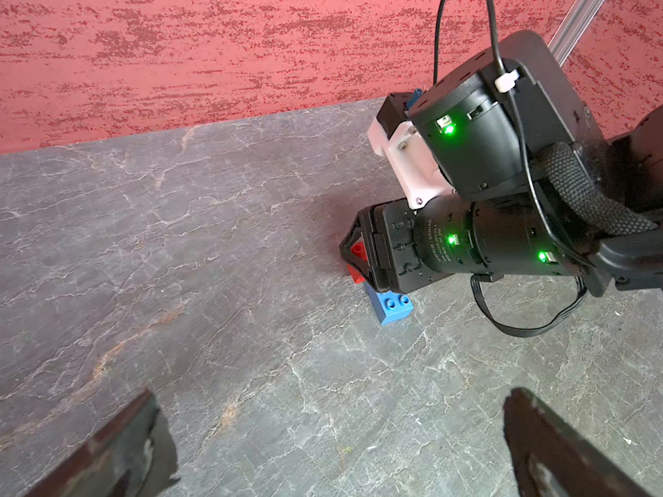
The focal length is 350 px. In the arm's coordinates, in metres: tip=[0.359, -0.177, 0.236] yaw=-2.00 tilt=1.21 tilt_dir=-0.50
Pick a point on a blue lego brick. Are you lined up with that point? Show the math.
Blue lego brick: at (394, 306)
Where the gripper would land if lowered vertically: (281, 494)
Gap right in the picture ≈ 0.096 m
Gap up in the picture ≈ 0.137 m
Picture right, in the arm's axes = (cos(yaw), sin(yaw)) = (cos(-2.00), sin(-2.00)) = (-0.416, -0.909)
Picture up, in the arm's axes = (-sin(yaw), cos(yaw)) = (0.909, -0.416)
Move = gap right · picture right + gap up · picture up = 0.096 · (-0.416, -0.909) + 0.137 · (0.909, -0.416) = (0.085, -0.144) m
New position = tip + move = (0.359, -0.177) + (0.085, -0.144) = (0.444, -0.321) m
Length of the move = √(0.085² + (-0.144)²) = 0.167 m
Lined up (within 0.02 m)? 0.167 ≥ 0.02, so no
